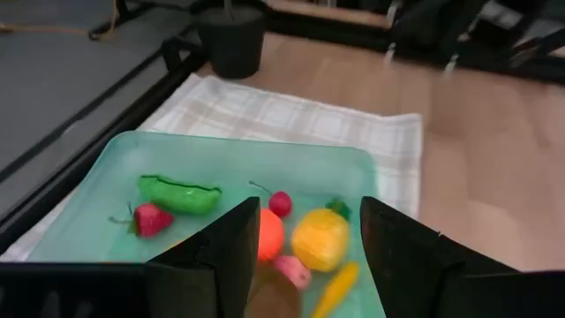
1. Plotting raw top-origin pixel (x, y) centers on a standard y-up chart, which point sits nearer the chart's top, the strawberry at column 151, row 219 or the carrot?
The carrot
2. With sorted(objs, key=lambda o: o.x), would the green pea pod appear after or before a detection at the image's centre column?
Before
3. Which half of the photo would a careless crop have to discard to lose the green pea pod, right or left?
Left
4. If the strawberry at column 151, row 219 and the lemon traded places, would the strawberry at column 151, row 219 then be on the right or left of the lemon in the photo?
Right
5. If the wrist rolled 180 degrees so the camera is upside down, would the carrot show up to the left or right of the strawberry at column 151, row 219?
Left
